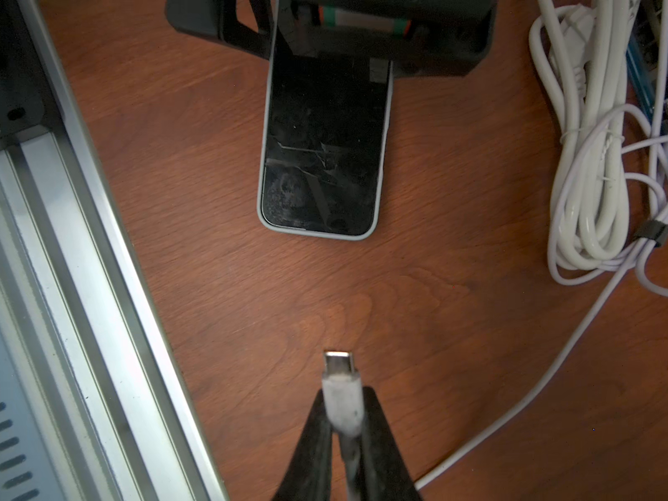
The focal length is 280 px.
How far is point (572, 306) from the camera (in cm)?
20.9
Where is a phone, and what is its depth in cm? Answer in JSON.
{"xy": [329, 94], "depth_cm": 17.1}
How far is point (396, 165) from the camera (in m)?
0.201
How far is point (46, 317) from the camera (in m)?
0.178
